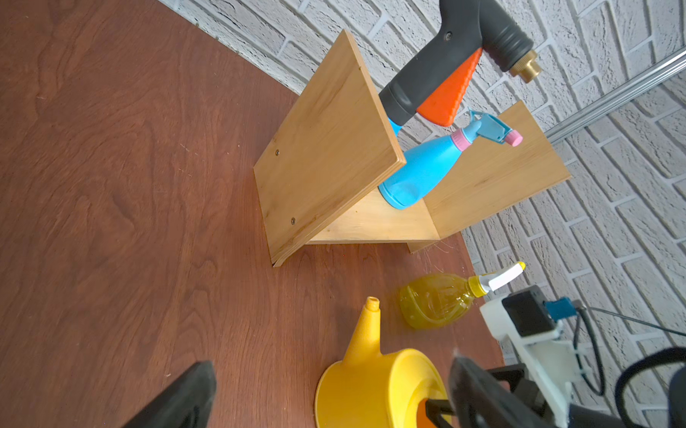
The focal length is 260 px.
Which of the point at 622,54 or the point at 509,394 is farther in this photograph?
the point at 622,54

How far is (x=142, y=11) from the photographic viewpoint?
38.1cm

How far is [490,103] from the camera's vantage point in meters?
0.67

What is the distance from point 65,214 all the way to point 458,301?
0.50m

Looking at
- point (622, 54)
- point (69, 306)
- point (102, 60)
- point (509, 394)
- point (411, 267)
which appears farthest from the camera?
point (622, 54)

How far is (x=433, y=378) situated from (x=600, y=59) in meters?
0.75

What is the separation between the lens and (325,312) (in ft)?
1.18

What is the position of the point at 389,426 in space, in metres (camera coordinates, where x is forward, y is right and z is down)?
(0.219, 0.040, 0.174)

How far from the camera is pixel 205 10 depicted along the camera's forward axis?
18.04 inches

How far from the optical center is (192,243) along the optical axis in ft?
0.93

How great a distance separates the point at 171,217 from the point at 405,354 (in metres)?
0.29

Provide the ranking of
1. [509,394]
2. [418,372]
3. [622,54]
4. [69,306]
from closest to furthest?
1. [509,394]
2. [69,306]
3. [418,372]
4. [622,54]

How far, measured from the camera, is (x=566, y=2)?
50.2cm

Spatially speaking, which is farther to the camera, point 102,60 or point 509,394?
point 102,60

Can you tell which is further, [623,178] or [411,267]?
[623,178]

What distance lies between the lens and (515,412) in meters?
0.07

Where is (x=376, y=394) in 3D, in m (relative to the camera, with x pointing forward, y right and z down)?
(0.238, 0.031, 0.160)

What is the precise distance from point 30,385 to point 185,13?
1.743 ft

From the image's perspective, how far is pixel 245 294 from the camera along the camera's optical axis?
0.30 meters

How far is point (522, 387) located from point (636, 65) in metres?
0.77

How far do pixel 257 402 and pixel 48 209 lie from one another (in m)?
0.26

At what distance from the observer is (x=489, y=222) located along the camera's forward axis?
0.86 m

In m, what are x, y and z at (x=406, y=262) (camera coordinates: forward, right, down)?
(0.542, 0.133, 0.096)
